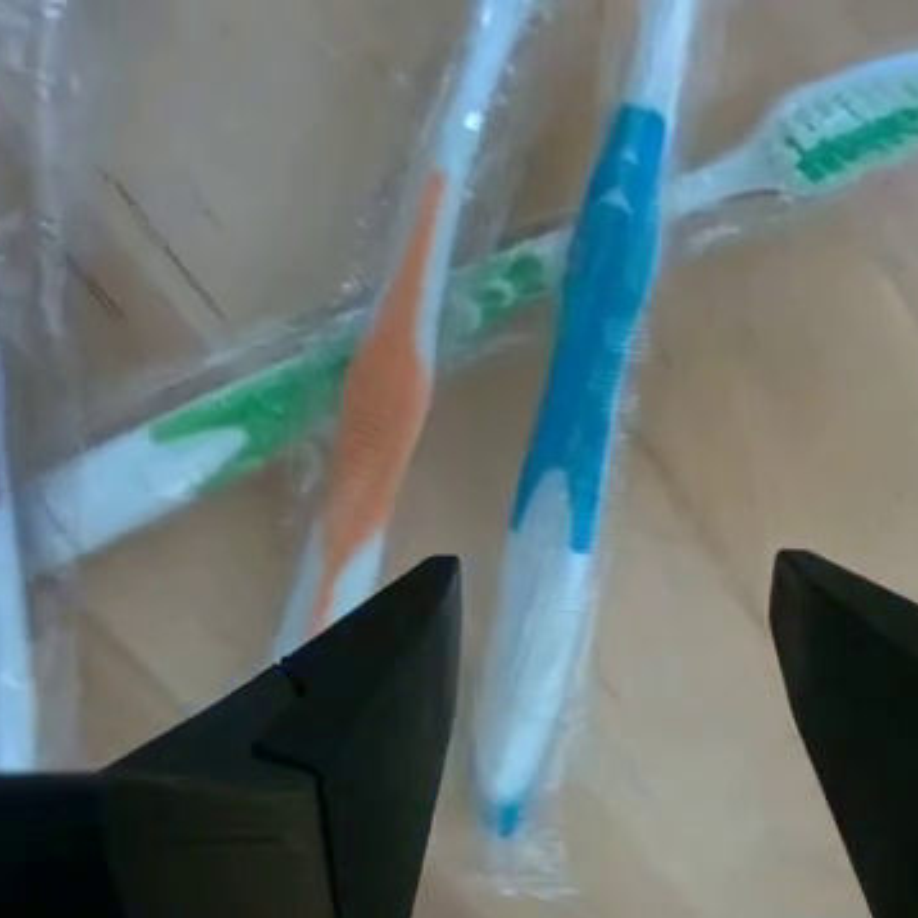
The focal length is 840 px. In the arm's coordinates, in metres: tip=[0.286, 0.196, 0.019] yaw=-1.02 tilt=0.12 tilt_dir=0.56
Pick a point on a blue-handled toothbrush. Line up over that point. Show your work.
Blue-handled toothbrush: at (573, 439)
Where the gripper would land: (619, 530)
Gap right in the picture ~ -0.008 m
Gap up in the picture ~ 0.018 m
Picture right, in the arm's axes = (cos(yaw), sin(yaw)) = (cos(-1.02), sin(-1.02)) = (0.523, -0.852)
Picture up, in the arm's axes = (-sin(yaw), cos(yaw)) = (0.852, 0.523)
Move = gap right * picture right + gap up * picture up = -0.008 * (0.523, -0.852) + 0.018 * (0.852, 0.523) = (0.011, 0.016) m
New position = tip + move = (0.286, 0.196) + (0.011, 0.016) = (0.297, 0.212) m
Length of the move = sqrt(0.011**2 + 0.016**2) = 0.019 m
Lined up before the move (within 0.02 m)? 0.019 < 0.02, so yes
